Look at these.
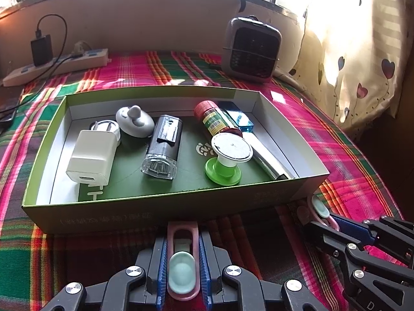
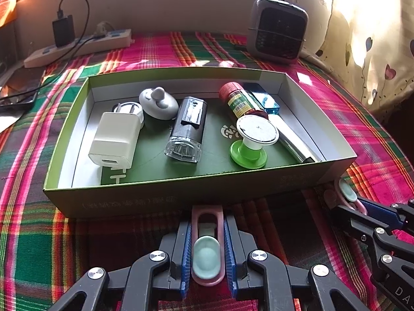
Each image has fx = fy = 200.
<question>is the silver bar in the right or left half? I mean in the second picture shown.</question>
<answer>right</answer>
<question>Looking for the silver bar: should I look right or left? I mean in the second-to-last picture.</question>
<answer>right</answer>
